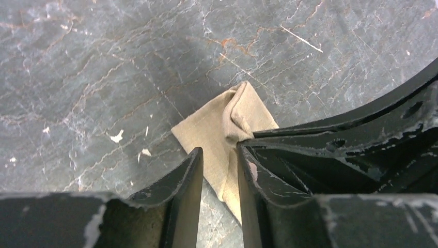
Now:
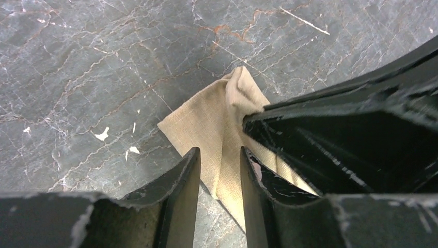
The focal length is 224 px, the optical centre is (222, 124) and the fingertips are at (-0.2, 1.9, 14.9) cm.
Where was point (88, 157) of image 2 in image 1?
[102, 158]
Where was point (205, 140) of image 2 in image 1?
[215, 145]
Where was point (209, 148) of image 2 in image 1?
[218, 153]
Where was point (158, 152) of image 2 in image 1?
[168, 155]
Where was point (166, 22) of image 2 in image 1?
[178, 34]
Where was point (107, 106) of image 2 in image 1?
[122, 110]
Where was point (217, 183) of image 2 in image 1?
[224, 186]
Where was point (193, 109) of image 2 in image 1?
[205, 116]
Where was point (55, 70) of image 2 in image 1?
[74, 74]
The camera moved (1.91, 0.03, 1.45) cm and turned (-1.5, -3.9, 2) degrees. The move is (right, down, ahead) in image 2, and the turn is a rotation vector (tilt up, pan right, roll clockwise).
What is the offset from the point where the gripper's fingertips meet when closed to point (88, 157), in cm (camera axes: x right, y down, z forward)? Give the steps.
Match in image 1: (102, 158)
Lens distortion: small
Corrected for the turn = (102, 158) rotated by (1.5, 3.9, -2) degrees = (122, 155)
Disparity in x = 122 - 88 = 34 px
Pixels from centre = 122 - 222 = -100 px
Depth = (focal length · move right - pixels from centre · move ahead) / disparity = (224 · 1.91 - (-100) · 1.45) / 34 = (427.84 - (-145)) / 34 = 572.84 / 34 = 16.8 cm
Right of the camera ≈ -10.2 cm
Down from the camera ≈ 2.5 cm
From the fingertips = (right, down, depth) - fingertips = (-10.2, 2.5, 16.8) - (-0.2, 1.9, 14.9) = (-10.0, 0.6, 1.9) cm
Would the fingertips close on that exact spot? no
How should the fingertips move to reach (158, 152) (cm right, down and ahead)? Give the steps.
Match in image 1: (168, 155)
Lens distortion: small
Corrected for the turn = (168, 155) rotated by (1.5, 3.9, -2) degrees = (185, 150)
Disparity in x = 185 - 158 = 27 px
Pixels from centre = 185 - 222 = -37 px
Depth = (focal length · move right - pixels from centre · move ahead) / disparity = (224 · 1.91 - (-37) · 1.45) / 27 = (427.84 - (-53.65)) / 27 = 481.49 / 27 = 17.8 cm
Right of the camera = (x - centre x) · depth / focal length = (158 - 222) · 17.8 / 224 = -5.1 cm
Down from the camera = (y - centre y) · depth / focal length = (152 - 124) · 17.8 / 224 = 2.2 cm
From the fingertips = (right, down, depth) - fingertips = (-5.1, 2.2, 17.8) - (-0.2, 1.9, 14.9) = (-4.9, 0.3, 2.9) cm
Would the fingertips close on that exact spot? no
